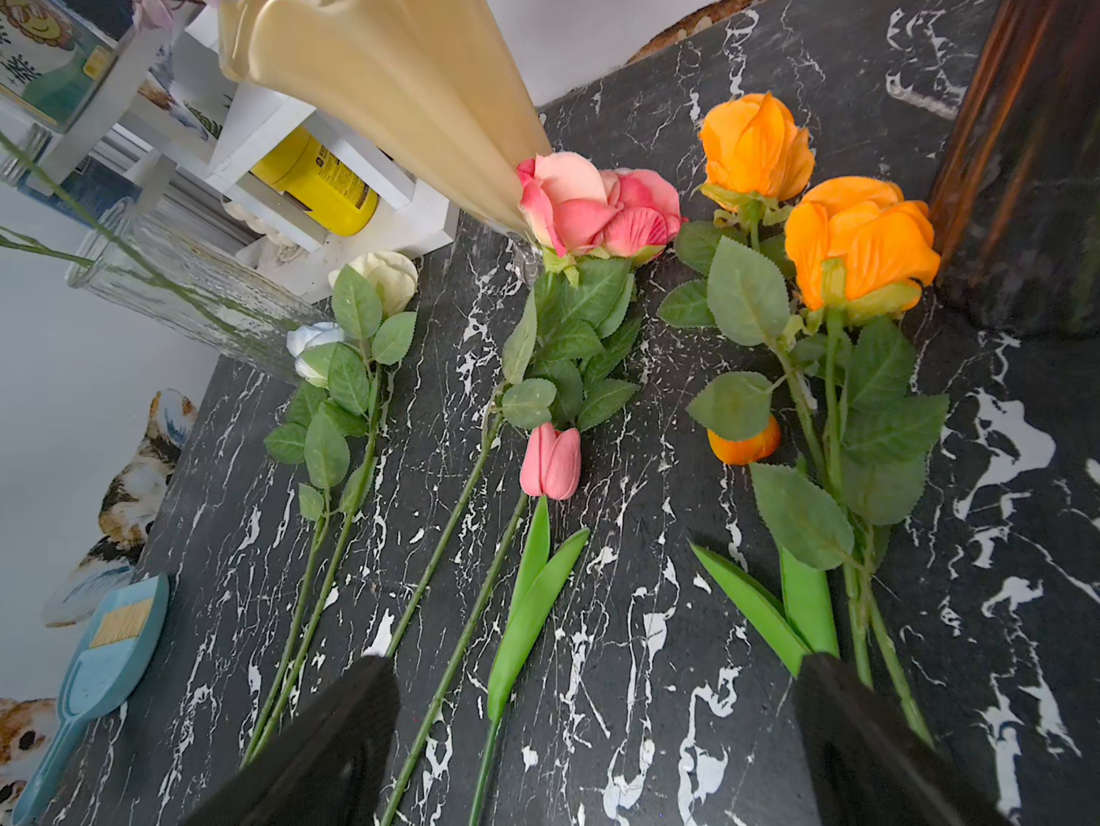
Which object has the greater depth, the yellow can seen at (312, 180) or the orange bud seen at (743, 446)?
the yellow can
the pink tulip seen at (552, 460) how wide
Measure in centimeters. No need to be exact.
4 cm
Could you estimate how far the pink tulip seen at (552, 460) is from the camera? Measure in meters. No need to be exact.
0.29 m
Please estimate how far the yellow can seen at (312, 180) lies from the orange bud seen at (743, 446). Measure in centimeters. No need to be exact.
52 cm
